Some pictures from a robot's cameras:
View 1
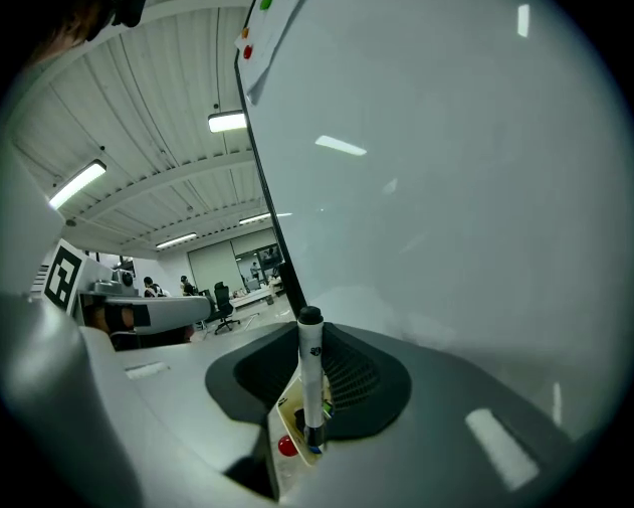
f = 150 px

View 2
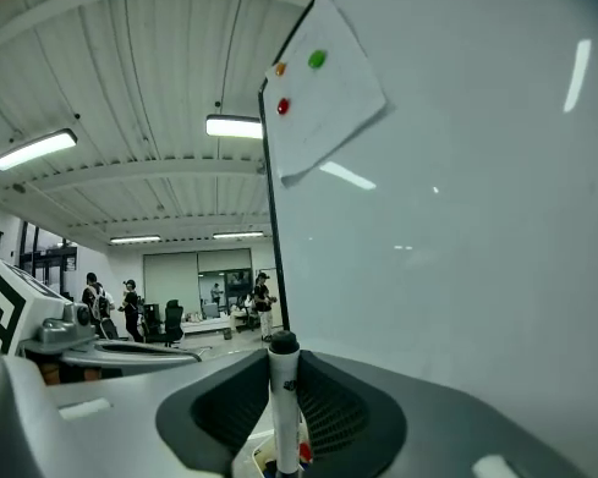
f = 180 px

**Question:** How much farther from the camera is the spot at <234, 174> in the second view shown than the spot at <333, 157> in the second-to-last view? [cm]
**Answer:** 215.8 cm.

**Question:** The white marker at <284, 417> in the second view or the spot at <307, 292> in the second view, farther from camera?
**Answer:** The spot at <307, 292> in the second view.

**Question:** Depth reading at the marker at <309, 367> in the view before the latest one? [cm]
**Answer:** 9.9 cm.

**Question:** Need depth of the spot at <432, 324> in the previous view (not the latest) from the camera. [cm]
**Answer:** 6.8 cm.

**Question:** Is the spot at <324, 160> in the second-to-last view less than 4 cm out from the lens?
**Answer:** No.

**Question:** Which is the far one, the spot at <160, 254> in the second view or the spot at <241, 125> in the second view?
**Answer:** The spot at <160, 254> in the second view.

